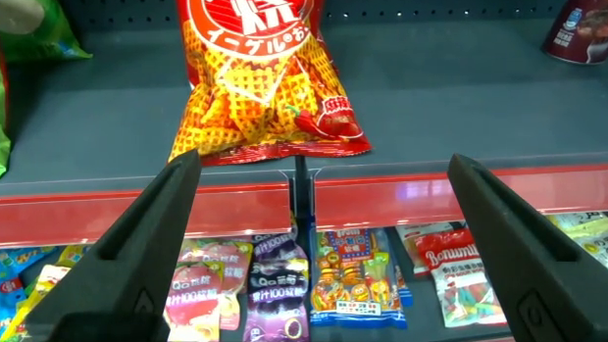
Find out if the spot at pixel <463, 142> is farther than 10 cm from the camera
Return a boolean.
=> True
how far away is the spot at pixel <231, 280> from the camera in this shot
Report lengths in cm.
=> That's 55.3 cm.
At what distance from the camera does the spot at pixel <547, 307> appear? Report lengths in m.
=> The depth is 0.072 m.
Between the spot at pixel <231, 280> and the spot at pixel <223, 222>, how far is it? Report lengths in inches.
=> Around 14.1 in.
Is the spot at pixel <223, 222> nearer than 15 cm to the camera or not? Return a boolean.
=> False
